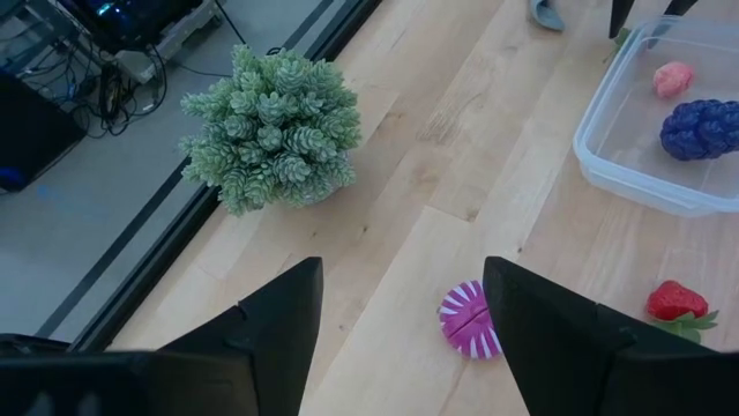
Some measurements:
Between the surface at x=693, y=264 and the surface at x=106, y=143, the distance is 2.44 m.
The surface at x=285, y=62 lies at a distance from the spiky magenta ball near x=470, y=320 of about 0.23 m.
Comparing how far the spiky magenta ball near x=470, y=320 and the surface at x=77, y=273 are from the camera, the farther is the surface at x=77, y=273.
The 3D distance between the surface at x=77, y=273 and the surface at x=313, y=143 comes to 1.88 m.
